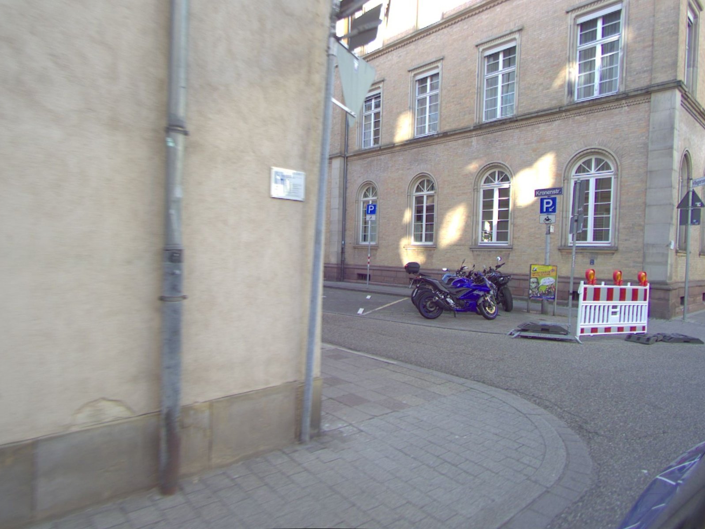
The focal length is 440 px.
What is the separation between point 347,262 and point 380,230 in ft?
8.19

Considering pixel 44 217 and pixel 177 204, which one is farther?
pixel 177 204

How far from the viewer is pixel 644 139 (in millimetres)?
12467

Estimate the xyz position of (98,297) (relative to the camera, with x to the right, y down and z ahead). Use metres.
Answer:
(-1.43, 0.18, 2.36)

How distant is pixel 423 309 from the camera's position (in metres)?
10.5

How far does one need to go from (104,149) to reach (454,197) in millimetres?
15274

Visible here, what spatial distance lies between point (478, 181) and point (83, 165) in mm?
15088

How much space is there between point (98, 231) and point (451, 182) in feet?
50.9

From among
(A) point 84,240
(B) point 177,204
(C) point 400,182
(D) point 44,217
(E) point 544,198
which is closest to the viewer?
(D) point 44,217

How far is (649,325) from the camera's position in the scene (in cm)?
938

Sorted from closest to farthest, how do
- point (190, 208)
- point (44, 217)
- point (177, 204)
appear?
point (44, 217), point (177, 204), point (190, 208)

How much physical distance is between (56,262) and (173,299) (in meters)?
0.63

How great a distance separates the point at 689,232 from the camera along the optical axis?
13.9m

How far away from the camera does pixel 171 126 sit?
250cm

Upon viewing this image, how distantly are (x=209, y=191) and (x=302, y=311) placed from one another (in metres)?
8.68

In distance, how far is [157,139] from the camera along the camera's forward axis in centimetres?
253

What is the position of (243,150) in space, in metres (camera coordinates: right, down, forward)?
(-0.76, -0.75, 2.97)

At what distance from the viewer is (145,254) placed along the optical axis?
2525 millimetres

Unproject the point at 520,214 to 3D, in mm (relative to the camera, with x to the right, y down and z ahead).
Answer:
(5510, -1599, 14885)

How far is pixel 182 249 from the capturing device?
2628mm

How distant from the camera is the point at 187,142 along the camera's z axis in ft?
8.73

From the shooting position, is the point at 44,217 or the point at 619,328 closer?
the point at 44,217

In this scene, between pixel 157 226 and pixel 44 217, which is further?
pixel 157 226
